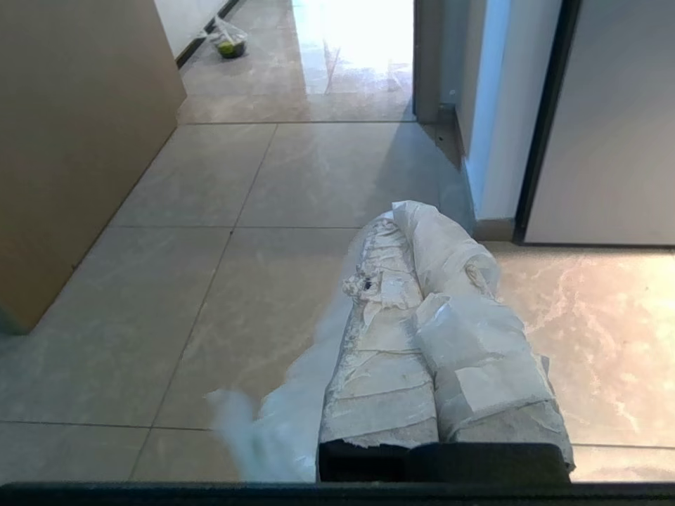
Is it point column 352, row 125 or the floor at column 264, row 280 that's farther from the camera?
point column 352, row 125

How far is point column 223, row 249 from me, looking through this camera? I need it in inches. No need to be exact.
roughly 51 in

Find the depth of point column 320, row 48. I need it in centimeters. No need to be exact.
roughly 233 cm

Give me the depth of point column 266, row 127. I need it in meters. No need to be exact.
roughly 1.78 m

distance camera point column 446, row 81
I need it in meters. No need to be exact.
roughly 1.59 m

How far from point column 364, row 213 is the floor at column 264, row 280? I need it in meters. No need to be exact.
roughly 0.36 m

